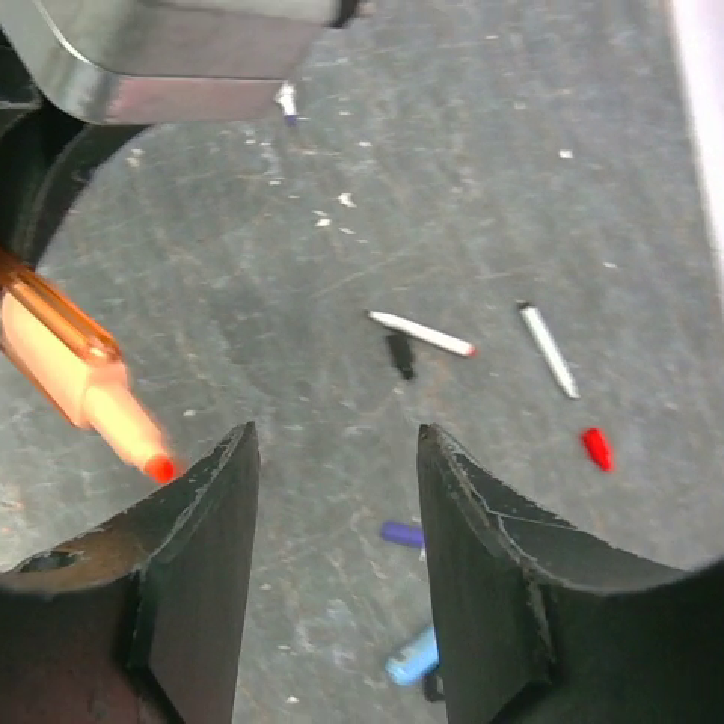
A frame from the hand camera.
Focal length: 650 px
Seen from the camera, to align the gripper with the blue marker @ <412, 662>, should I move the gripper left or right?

right

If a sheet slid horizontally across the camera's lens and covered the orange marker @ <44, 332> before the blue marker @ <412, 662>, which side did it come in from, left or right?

left

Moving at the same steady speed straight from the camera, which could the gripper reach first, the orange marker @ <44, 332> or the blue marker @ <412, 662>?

the orange marker

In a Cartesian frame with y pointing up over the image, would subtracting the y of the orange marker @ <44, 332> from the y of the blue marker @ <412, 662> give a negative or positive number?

negative

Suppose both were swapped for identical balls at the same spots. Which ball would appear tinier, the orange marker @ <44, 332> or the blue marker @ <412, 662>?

the blue marker

